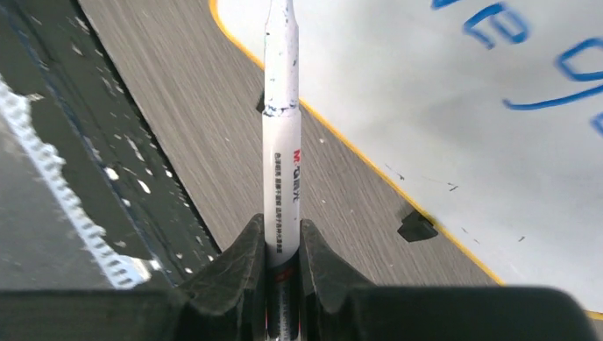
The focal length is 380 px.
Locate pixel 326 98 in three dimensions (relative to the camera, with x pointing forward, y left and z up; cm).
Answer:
(23.9, -1.5, 4.5)

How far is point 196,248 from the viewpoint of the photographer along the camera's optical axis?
34.5 centimetres

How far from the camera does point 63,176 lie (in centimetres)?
35.0

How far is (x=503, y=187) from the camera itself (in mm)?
189

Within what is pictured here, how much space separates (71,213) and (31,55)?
14.7cm

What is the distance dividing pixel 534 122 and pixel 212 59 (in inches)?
8.89

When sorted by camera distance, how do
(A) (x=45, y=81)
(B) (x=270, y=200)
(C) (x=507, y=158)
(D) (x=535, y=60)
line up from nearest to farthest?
1. (B) (x=270, y=200)
2. (D) (x=535, y=60)
3. (C) (x=507, y=158)
4. (A) (x=45, y=81)

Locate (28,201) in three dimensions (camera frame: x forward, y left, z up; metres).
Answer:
(0.367, 0.273, -0.031)

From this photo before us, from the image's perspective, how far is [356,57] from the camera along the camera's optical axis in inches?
7.52

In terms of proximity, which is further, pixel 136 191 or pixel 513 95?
pixel 136 191

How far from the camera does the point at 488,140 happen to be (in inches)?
6.78

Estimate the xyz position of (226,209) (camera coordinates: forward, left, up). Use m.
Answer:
(0.328, 0.065, -0.034)

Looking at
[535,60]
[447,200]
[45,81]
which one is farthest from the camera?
[45,81]

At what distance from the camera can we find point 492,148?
17.4 cm

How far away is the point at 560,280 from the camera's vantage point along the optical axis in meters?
0.211

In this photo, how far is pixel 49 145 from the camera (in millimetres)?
343

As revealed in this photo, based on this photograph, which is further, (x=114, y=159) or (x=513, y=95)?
(x=114, y=159)

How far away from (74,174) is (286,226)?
1.048 feet

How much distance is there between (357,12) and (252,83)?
0.139 meters

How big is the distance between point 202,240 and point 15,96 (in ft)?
0.707

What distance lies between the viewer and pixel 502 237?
22.0 cm

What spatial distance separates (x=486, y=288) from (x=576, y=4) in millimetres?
112
